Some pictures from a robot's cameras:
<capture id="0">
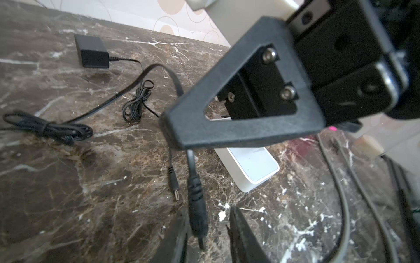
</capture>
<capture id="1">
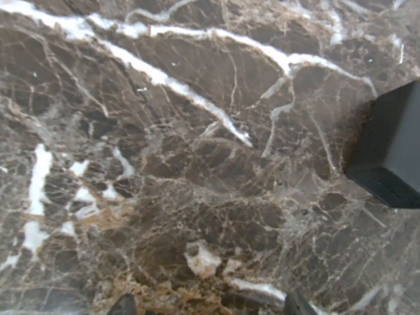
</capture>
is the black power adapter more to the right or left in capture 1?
right
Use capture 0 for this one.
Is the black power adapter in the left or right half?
left
